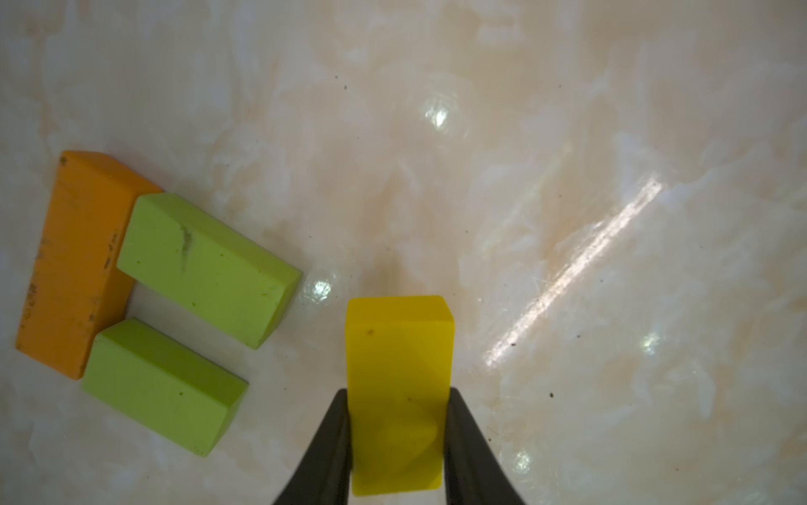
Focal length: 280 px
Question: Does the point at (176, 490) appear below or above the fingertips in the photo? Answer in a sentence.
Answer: In the photo, the point at (176, 490) is below the fingertips.

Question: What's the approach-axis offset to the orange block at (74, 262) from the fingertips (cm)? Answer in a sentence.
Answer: The orange block at (74, 262) lies ahead of the gripper tips, along the gripper axis, by 3.1 cm.

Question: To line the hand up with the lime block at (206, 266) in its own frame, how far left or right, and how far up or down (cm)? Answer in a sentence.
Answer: In the gripper's frame, pointing the fingers straight at the lime block at (206, 266) calls for a shift of 7.1 cm left and 3.5 cm up.

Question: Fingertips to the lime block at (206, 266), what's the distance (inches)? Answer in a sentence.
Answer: Right now, the lime block at (206, 266) is 3.3 in from the gripper tips.

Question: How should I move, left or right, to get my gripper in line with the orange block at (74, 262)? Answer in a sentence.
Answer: In the photo, the orange block at (74, 262) is found to the left of the gripper.

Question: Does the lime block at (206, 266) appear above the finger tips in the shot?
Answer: Yes.

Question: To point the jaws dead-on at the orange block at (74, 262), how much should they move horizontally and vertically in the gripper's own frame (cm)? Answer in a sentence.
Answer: In the gripper's frame, pointing the fingers straight at the orange block at (74, 262) calls for a shift of 12.4 cm left and 3.4 cm up.

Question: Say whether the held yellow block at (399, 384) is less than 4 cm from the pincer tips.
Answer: yes

